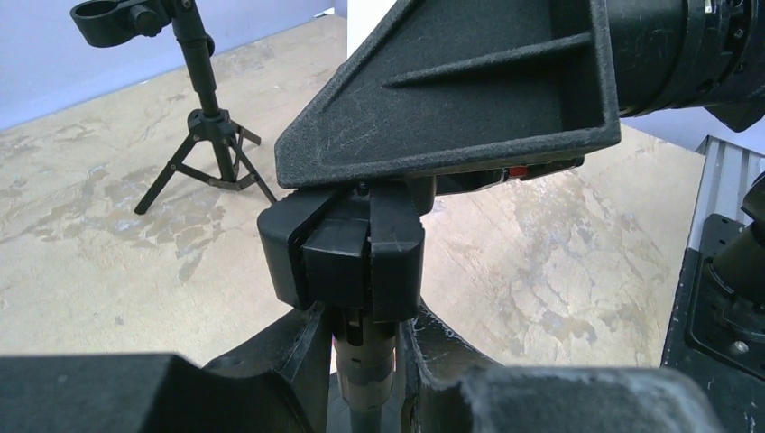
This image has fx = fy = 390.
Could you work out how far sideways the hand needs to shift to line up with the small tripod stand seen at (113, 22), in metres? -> left 0.169
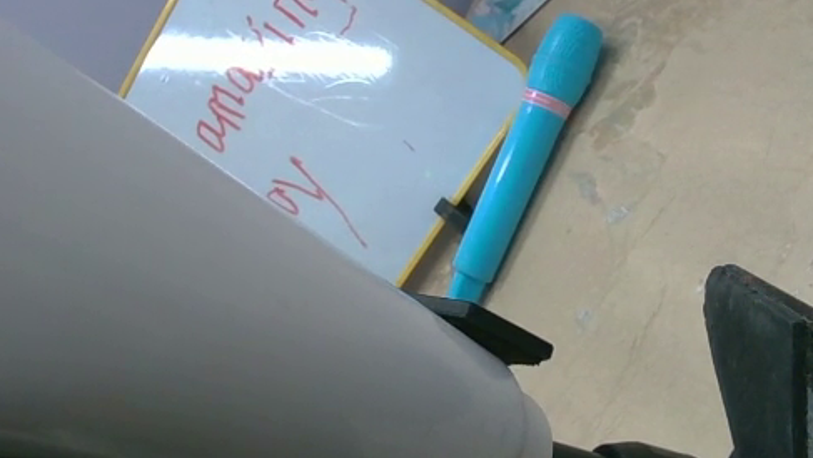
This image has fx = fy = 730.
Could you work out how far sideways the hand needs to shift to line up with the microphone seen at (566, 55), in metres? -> right 0.049
